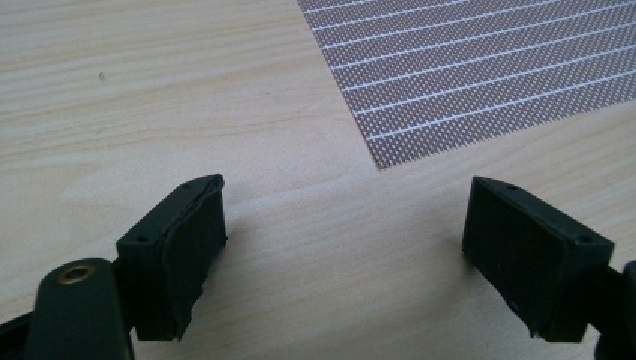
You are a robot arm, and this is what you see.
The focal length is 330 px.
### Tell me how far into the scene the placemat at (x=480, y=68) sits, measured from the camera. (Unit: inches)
5.4 in

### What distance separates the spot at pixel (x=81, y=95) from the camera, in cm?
12.9 cm

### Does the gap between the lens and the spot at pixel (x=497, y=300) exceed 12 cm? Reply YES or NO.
NO

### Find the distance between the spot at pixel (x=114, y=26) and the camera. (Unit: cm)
14.9 cm

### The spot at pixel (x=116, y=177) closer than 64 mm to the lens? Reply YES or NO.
NO

